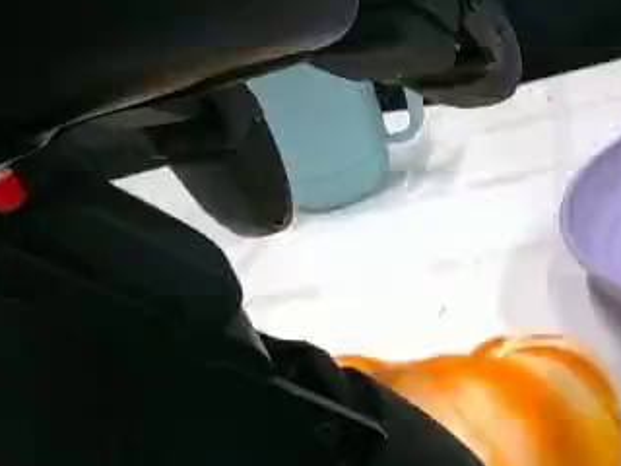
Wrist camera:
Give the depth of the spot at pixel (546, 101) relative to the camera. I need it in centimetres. 50.1
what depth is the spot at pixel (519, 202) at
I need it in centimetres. 37.8
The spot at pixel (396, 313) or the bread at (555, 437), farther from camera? spot at pixel (396, 313)
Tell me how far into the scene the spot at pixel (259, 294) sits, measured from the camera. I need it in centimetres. 38.9
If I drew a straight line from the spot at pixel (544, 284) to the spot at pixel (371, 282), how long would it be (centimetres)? 8.5
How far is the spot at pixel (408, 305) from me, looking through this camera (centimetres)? 32.5
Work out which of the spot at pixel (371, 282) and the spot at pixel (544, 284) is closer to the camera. spot at pixel (544, 284)
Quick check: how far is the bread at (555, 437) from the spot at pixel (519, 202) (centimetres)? 21.8
